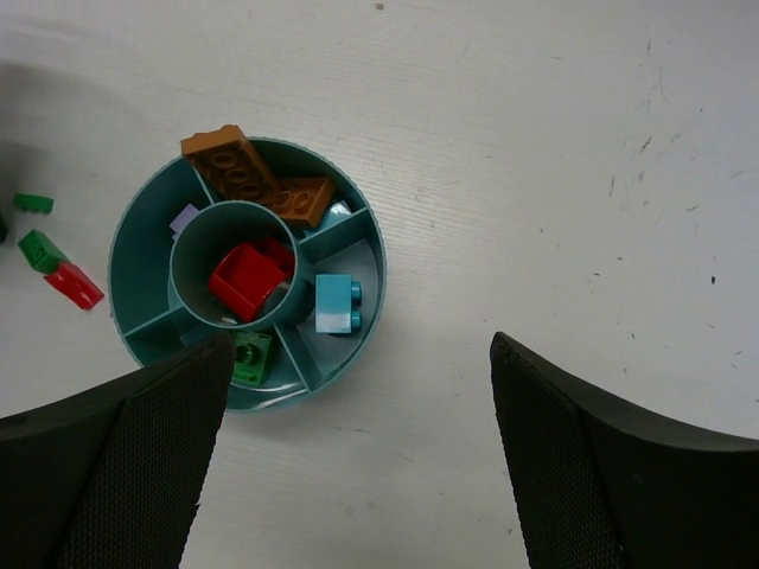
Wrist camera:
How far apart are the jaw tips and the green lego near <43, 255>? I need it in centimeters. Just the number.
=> 29.3
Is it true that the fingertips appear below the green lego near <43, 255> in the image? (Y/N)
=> Y.
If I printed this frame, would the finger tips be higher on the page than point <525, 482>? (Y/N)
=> Y.
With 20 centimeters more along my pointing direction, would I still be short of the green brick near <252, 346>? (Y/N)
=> N.
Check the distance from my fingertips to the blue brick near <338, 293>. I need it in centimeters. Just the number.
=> 10.2
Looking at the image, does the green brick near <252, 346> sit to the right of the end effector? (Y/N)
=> N.
